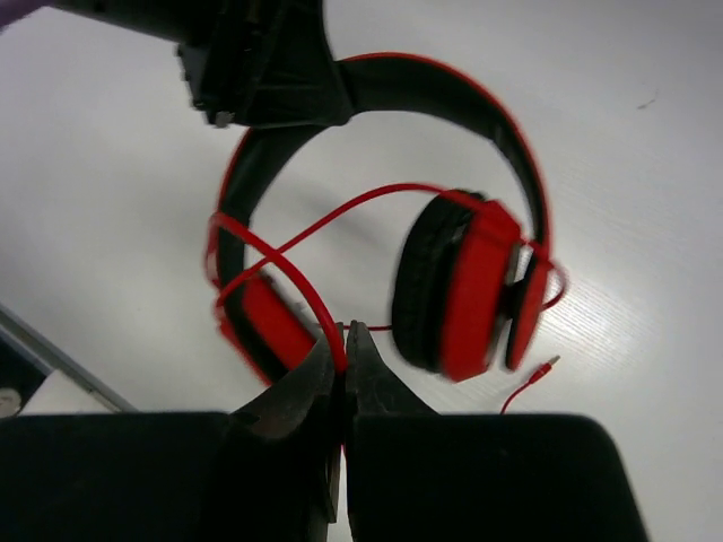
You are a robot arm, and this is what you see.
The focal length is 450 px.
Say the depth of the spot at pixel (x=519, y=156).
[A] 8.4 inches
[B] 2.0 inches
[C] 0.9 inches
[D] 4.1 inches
A
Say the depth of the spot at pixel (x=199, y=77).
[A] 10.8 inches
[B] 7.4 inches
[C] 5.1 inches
B
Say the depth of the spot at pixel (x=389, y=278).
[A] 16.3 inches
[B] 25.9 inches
A
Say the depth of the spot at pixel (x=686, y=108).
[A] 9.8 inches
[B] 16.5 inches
B
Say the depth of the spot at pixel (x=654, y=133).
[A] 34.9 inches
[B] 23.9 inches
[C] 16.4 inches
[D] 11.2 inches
C
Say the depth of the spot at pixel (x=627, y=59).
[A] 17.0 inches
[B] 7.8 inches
A
